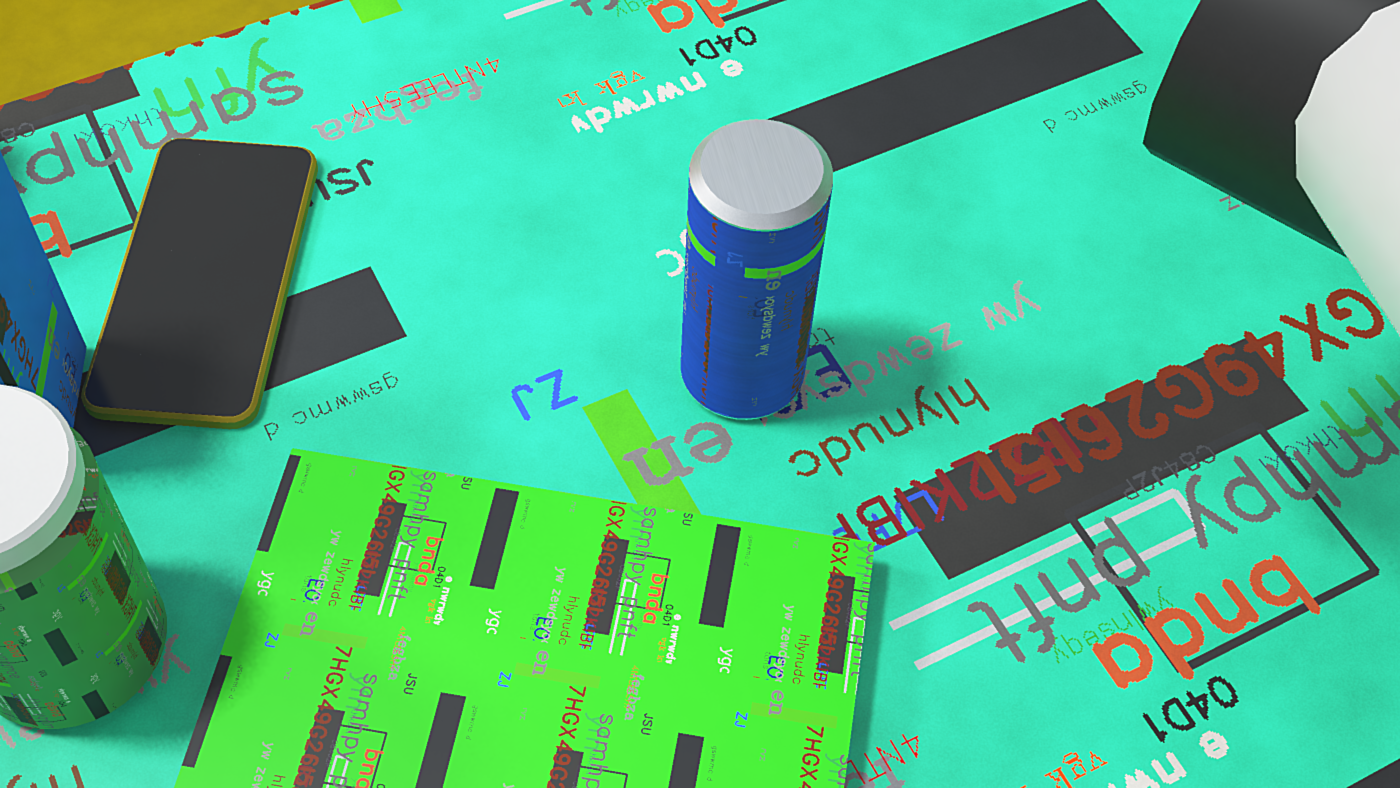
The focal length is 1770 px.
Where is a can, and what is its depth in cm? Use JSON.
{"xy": [752, 265], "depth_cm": 65.3}
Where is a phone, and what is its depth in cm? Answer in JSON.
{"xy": [202, 285], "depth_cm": 76.4}
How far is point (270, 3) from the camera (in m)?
2.026
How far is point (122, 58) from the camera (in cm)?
197.1
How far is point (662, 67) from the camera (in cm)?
85.6
